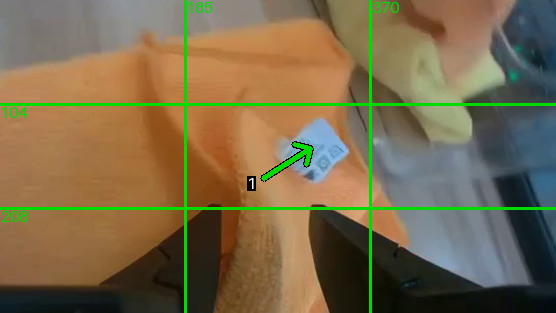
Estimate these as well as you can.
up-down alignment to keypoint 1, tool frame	up by 1.4 centimeters
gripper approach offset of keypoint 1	2.6 centimeters
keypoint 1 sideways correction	right by 1.8 centimeters
